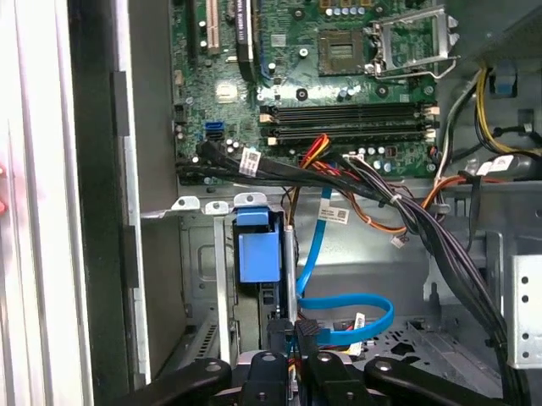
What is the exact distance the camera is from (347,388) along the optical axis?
0.09m

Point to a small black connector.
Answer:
[324, 337]

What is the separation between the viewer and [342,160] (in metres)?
0.27

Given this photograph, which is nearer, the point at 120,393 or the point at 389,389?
the point at 389,389

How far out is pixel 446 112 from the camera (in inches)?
12.57

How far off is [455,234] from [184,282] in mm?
248

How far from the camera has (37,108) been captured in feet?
1.10

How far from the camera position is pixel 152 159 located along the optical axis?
241mm

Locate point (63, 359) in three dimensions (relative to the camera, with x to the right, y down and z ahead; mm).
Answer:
(-213, 159, 345)

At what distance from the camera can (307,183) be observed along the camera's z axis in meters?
0.25

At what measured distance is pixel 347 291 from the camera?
0.34 meters

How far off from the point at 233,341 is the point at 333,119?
0.21 meters

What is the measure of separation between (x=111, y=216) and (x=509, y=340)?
0.709 feet

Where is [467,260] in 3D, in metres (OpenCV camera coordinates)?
(0.135, 0.037, 0.227)

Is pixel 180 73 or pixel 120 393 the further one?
pixel 180 73

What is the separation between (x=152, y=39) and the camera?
0.846ft

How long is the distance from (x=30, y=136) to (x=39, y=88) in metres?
0.05

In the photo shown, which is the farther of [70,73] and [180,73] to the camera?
[180,73]
